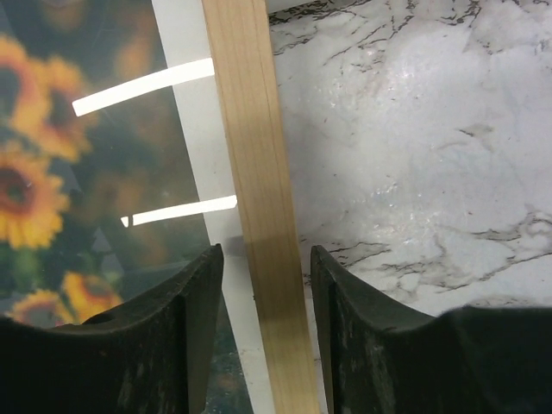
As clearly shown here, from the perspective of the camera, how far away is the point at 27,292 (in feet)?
0.590

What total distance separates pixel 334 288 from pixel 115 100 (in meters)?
0.119

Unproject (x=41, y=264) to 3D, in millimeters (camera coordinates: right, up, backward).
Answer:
(-123, -28, -173)

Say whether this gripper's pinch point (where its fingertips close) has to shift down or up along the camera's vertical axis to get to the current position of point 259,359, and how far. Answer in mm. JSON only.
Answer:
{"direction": "down", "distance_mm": 60}

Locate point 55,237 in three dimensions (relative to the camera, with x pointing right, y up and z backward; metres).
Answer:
(-0.111, -0.014, -0.167)

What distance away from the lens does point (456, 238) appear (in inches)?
6.48

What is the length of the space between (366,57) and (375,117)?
0.027 m

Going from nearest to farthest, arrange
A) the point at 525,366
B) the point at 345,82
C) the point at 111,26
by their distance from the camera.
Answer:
the point at 525,366 → the point at 111,26 → the point at 345,82

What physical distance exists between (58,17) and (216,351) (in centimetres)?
16.9

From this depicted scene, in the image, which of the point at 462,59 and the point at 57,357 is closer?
the point at 57,357

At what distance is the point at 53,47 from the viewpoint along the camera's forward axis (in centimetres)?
13.8

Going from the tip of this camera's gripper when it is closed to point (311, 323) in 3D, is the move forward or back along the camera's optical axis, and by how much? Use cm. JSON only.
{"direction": "forward", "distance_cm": 2.9}

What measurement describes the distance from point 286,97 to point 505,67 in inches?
3.81

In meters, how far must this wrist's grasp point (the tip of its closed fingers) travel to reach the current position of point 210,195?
0.036

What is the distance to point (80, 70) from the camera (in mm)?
140

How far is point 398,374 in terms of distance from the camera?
0.053 m

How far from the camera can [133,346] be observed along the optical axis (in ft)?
0.193

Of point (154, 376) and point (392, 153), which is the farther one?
point (392, 153)

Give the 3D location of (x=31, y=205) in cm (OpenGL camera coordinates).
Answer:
(-12.0, 0.2, -16.2)

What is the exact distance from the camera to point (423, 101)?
0.501ft

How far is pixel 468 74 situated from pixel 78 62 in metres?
0.168

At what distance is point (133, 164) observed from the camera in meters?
0.150

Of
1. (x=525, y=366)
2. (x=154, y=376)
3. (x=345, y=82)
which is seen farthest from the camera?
(x=345, y=82)

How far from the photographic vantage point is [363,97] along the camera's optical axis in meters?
0.155

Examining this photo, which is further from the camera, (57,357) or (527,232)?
(527,232)

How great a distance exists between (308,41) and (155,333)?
0.450ft

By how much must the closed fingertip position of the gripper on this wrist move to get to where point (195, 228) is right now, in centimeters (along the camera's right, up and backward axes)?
(-3.3, 1.0, -0.9)
